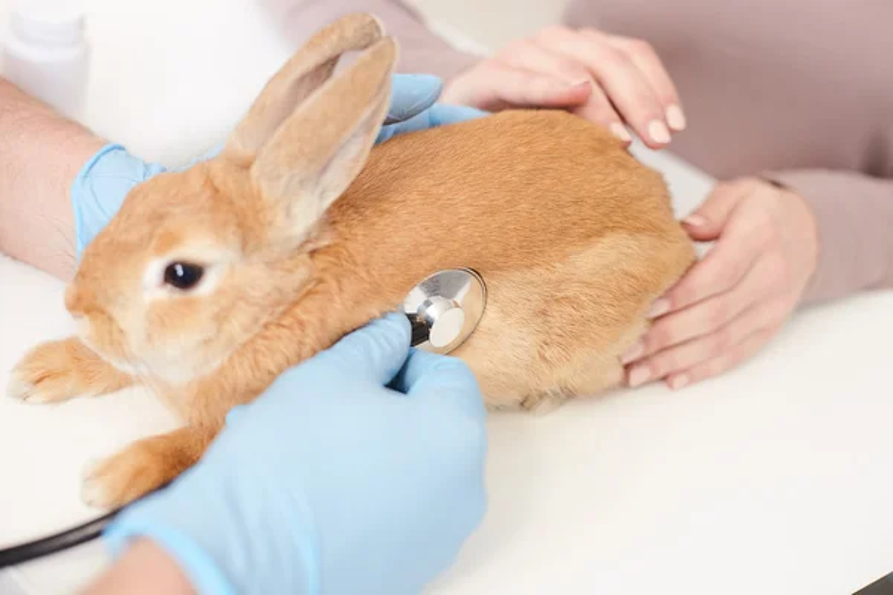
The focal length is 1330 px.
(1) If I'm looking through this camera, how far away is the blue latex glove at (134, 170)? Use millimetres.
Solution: About 645 millimetres from the camera.
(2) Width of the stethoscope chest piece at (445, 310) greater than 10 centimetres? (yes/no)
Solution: No.
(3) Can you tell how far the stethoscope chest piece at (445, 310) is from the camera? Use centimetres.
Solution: The stethoscope chest piece at (445, 310) sits about 59.7 centimetres away.
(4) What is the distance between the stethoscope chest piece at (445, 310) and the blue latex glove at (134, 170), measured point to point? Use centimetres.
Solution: About 17.2 centimetres.
